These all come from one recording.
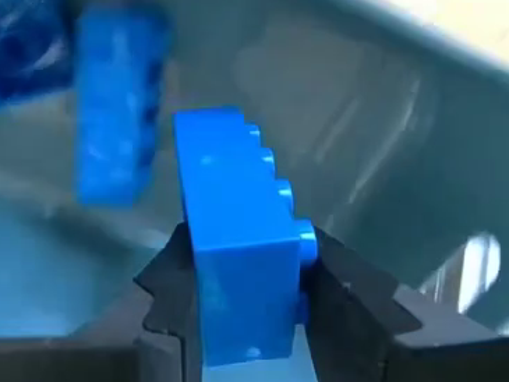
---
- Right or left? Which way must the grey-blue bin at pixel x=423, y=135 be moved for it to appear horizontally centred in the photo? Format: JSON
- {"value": "left"}
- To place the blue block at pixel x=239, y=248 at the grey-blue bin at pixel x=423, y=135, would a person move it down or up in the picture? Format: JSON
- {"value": "up"}
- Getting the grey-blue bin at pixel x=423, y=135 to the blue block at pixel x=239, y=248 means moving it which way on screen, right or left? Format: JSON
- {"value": "left"}
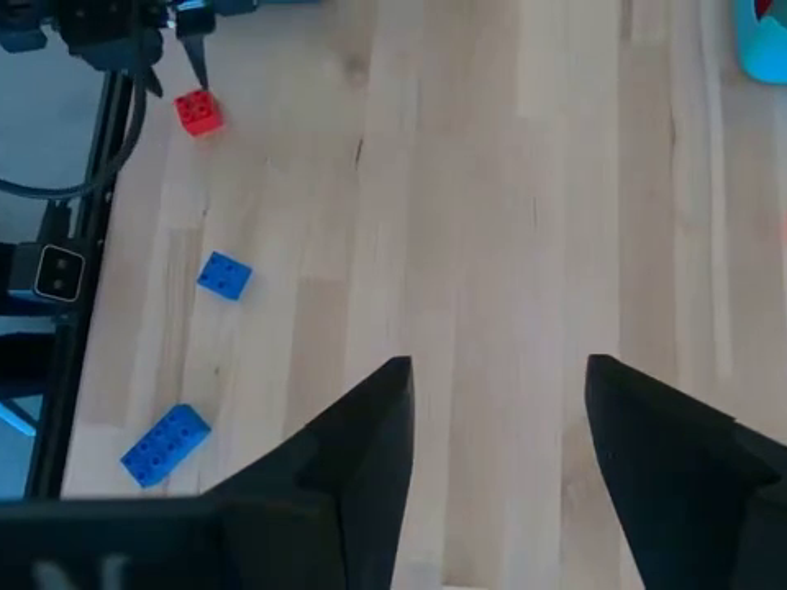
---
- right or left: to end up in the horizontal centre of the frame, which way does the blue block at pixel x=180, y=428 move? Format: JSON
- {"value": "right"}
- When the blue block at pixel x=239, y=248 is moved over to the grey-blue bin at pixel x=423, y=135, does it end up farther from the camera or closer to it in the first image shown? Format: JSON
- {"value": "farther"}
